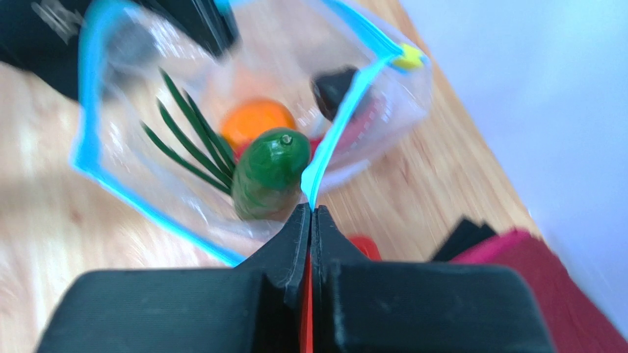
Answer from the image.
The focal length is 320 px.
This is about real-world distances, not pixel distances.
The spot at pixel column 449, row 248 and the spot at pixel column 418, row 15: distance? about 379 millimeters
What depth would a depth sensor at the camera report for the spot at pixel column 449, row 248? about 413 millimeters
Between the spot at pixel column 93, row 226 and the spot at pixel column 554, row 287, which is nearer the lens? the spot at pixel column 554, row 287
